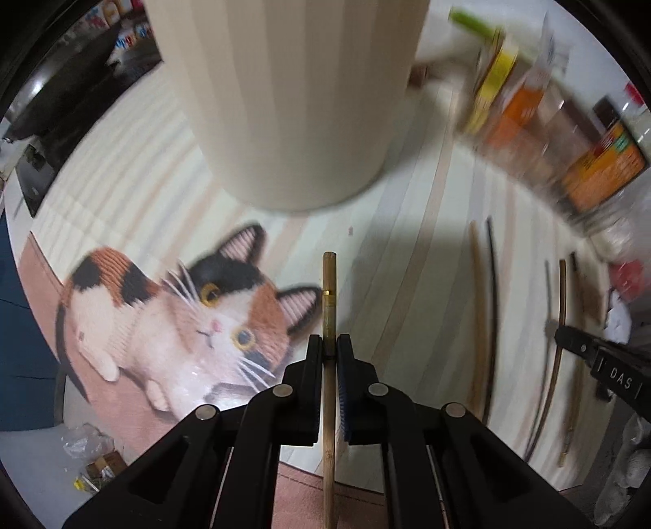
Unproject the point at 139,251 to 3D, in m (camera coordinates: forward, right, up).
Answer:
(0.177, -0.169, 0.021)

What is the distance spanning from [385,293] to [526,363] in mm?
157

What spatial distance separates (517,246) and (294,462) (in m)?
0.271

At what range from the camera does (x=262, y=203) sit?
17.7 centimetres

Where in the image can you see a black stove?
(61, 110)

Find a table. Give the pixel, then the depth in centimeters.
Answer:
(134, 171), 20.1 centimeters

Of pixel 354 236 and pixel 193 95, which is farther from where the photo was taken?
pixel 354 236

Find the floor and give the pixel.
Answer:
[34, 461]

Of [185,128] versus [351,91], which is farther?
[185,128]

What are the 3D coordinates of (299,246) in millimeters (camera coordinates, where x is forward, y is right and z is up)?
(183, -21, 20)

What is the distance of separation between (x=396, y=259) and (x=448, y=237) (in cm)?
5.4

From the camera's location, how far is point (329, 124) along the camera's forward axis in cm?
11.3

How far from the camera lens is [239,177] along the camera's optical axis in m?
0.151

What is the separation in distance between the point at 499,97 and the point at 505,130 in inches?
1.69

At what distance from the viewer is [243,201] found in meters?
0.187

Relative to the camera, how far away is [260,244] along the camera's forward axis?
0.182 meters

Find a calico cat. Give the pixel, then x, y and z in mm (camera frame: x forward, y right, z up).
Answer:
(183, 322), at (164, -109, -36)

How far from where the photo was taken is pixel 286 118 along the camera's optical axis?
100mm

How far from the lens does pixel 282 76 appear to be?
7.6 cm

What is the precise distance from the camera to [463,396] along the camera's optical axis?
15.6 centimetres

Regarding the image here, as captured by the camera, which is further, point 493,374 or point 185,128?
point 185,128
